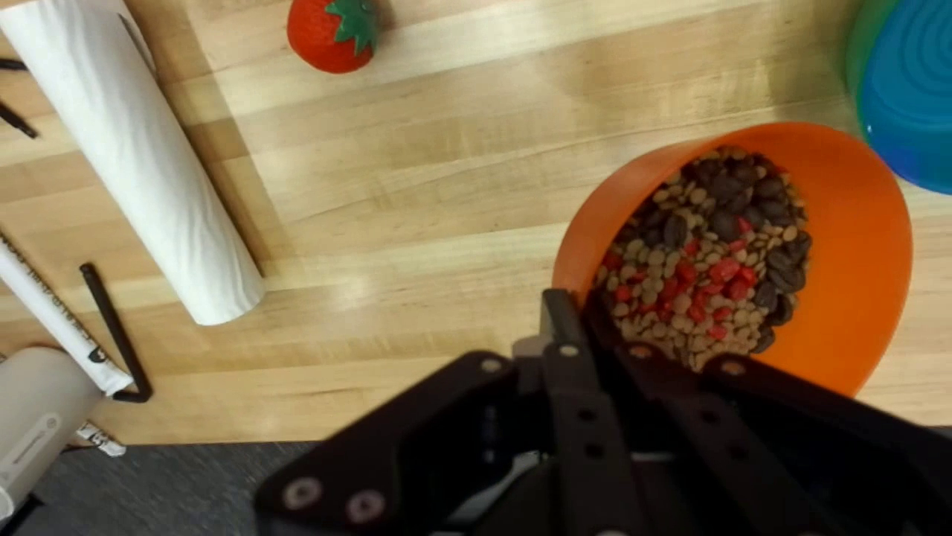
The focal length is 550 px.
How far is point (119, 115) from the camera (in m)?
0.30
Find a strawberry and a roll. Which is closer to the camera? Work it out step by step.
Strawberry: pixel (327, 33), depth ≈ 25.8 cm
Roll: pixel (133, 156), depth ≈ 30.6 cm
Comparison: 25.8 < 30.6
Answer: strawberry
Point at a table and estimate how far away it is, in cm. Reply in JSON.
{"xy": [416, 186], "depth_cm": 34.6}
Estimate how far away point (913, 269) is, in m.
0.32
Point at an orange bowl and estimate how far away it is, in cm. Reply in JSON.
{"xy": [855, 260], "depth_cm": 19.5}
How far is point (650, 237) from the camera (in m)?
0.19
